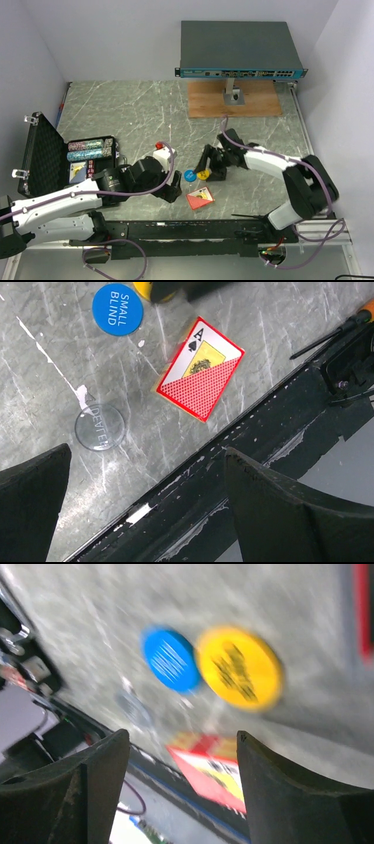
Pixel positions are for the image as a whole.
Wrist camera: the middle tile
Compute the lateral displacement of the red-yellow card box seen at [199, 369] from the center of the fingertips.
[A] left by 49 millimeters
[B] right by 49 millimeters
[B]
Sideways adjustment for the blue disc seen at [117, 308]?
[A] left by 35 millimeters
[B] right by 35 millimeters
[A]
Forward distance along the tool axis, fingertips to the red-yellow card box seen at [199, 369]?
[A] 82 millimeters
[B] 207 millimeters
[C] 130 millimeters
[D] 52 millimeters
[C]
